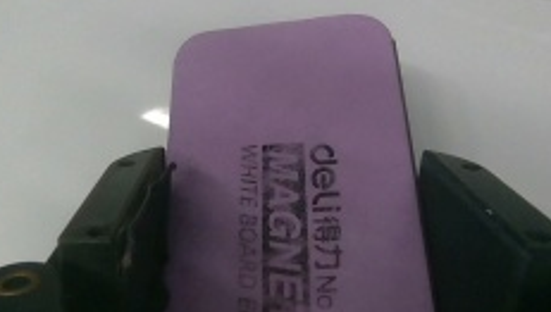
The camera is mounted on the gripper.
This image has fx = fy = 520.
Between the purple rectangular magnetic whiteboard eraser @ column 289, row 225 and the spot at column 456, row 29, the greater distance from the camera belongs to the spot at column 456, row 29.
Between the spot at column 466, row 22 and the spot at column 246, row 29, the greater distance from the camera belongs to the spot at column 466, row 22.
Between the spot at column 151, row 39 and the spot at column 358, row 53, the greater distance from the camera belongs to the spot at column 151, row 39.
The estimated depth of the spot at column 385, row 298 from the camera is 8.1 cm.
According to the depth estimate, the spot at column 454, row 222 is 8.2 cm from the camera.
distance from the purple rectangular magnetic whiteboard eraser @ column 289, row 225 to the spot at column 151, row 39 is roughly 9.8 cm
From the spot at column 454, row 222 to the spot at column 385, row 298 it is 1.6 cm.
